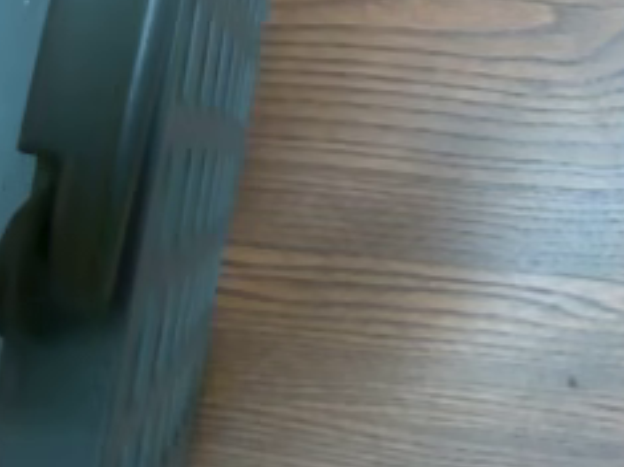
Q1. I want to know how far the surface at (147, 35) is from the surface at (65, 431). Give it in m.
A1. 0.072 m

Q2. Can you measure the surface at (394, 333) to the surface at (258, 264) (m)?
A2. 0.069 m

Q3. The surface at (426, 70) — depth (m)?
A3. 0.387 m

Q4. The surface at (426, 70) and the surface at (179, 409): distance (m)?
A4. 0.179 m

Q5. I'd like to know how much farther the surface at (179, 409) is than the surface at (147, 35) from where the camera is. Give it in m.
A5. 0.190 m

